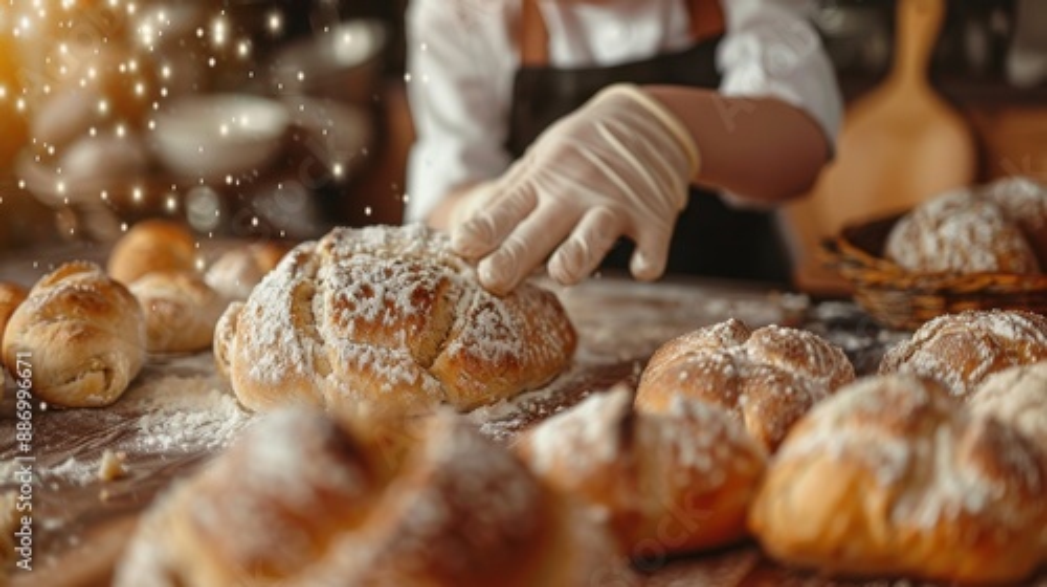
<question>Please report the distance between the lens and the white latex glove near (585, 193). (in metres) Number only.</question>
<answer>1.078</answer>
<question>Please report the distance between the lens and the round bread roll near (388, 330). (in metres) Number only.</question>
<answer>0.950</answer>
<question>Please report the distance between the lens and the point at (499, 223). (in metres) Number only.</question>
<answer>1.049</answer>
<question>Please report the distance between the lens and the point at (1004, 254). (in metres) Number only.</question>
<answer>1.127</answer>
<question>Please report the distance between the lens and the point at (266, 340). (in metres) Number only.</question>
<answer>0.951</answer>
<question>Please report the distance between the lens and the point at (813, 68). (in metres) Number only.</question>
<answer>1.286</answer>
